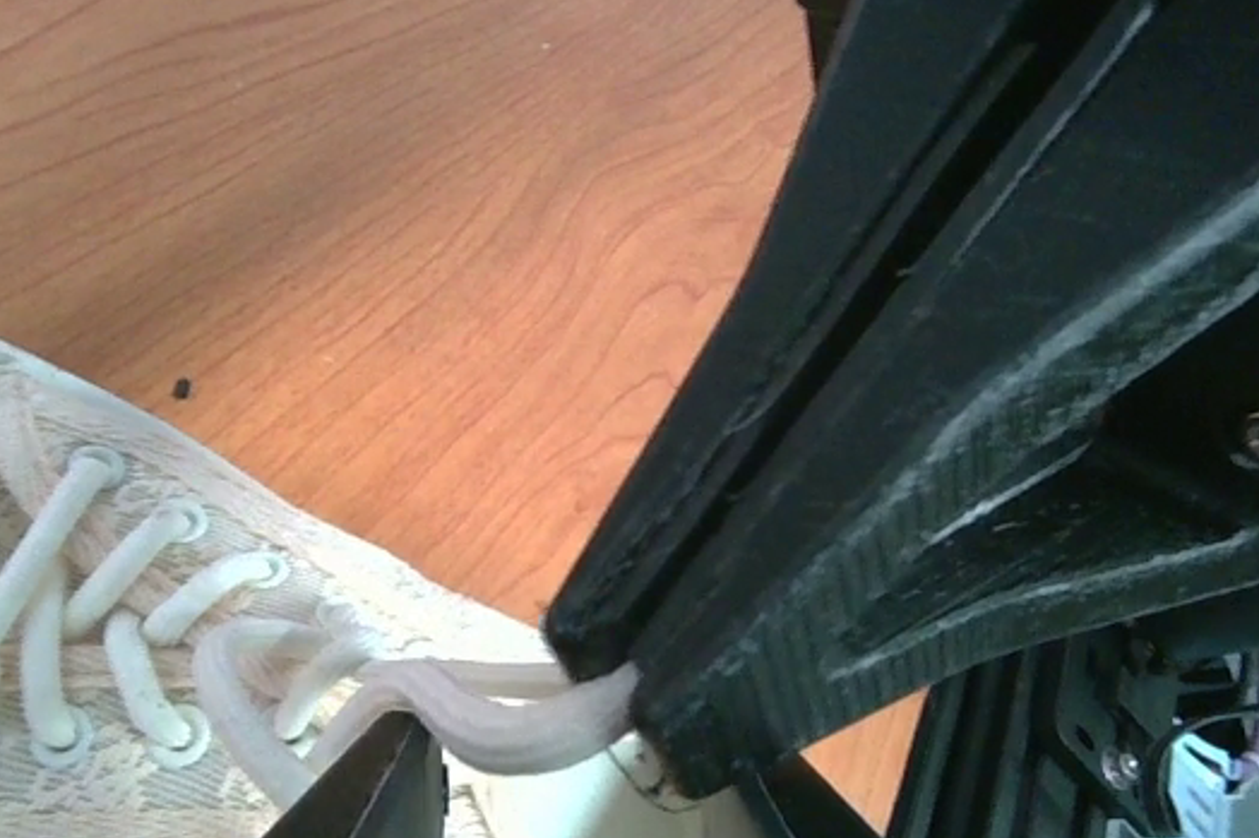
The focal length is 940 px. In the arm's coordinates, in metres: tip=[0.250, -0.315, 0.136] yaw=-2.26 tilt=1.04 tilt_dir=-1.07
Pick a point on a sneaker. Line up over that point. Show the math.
Sneaker: at (66, 709)
Where the gripper would land: (574, 770)
Offset right in the image ≈ -0.042 m
Offset up in the image ≈ 0.013 m
Image right, in the arm's axes = (cos(yaw), sin(yaw)) = (cos(-2.26), sin(-2.26)) = (-0.636, -0.772)
Image up, in the arm's axes = (-sin(yaw), cos(yaw)) = (0.772, -0.636)
Move = offset right * image right + offset up * image up = -0.042 * (-0.636, -0.772) + 0.013 * (0.772, -0.636) = (0.037, 0.024) m
Goal = tip + move = (0.250, -0.315) + (0.037, 0.024) = (0.287, -0.291) m
Distance to move = sqrt(0.037^2 + 0.024^2) = 0.044 m
Lined up already (within 0.02 m)? 0.044 >= 0.02, so no
